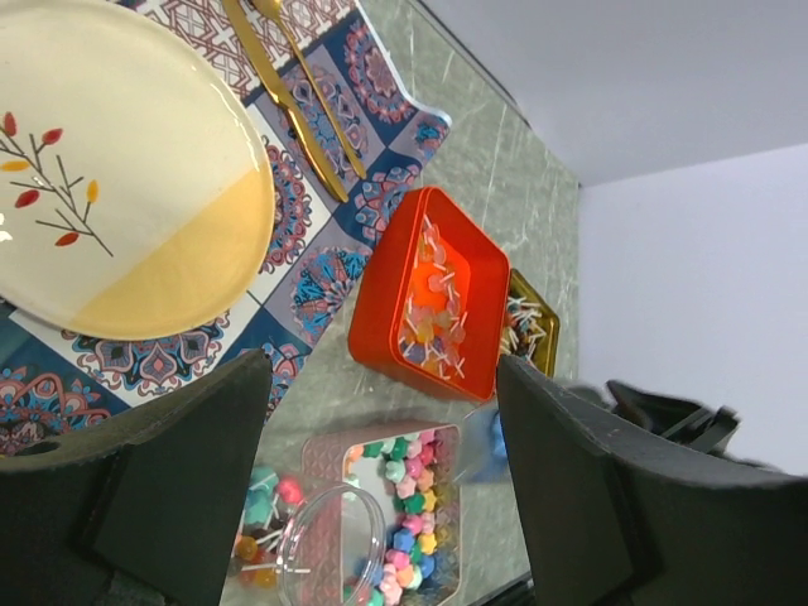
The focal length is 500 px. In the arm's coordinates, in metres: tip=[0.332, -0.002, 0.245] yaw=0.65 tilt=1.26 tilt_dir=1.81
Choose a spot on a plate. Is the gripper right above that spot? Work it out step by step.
Plate: at (139, 192)
Spot straight below the gripper: (92, 375)
Error right in the picture ≈ 0.010 m
Error up in the picture ≈ 0.117 m
Picture right, in the arm's axes = (cos(yaw), sin(yaw)) = (cos(0.65), sin(0.65)) = (0.796, 0.605)
Picture up, in the arm's axes = (-sin(yaw), cos(yaw)) = (-0.605, 0.796)
Move = error right × picture right + error up × picture up = 0.010 × (0.796, 0.605) + 0.117 × (-0.605, 0.796) = (-0.063, 0.099) m
Goal = tip + move = (0.332, -0.002) + (-0.063, 0.099) = (0.269, 0.097) m
Distance to move = √((-0.063)² + 0.099²) = 0.117 m
Lined up (within 0.02 m)? 0.117 ≥ 0.02, so no
